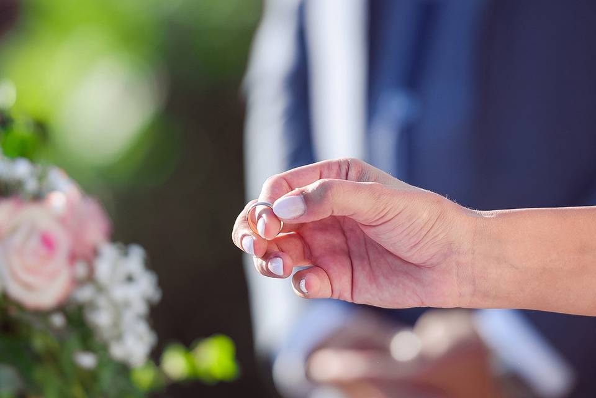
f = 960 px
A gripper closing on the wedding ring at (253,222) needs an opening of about 2 centimeters.
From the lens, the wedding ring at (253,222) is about 50 centimeters away.
